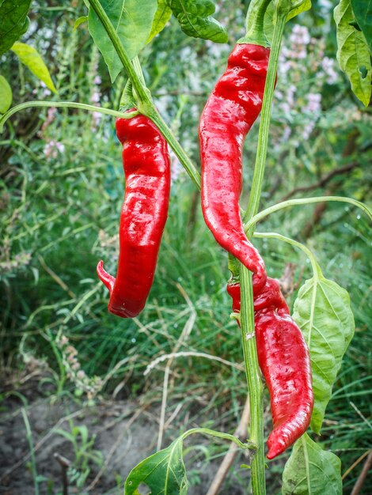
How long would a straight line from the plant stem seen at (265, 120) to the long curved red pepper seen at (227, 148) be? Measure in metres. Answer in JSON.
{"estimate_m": 0.029}

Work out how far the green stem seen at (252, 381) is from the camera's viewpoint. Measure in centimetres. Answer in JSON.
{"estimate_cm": 48.9}

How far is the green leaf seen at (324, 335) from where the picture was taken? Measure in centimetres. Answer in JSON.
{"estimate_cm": 53.3}

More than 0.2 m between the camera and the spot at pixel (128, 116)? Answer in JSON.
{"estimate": true}

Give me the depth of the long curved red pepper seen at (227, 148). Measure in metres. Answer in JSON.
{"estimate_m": 0.491}

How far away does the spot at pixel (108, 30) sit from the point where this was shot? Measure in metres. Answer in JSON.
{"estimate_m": 0.464}

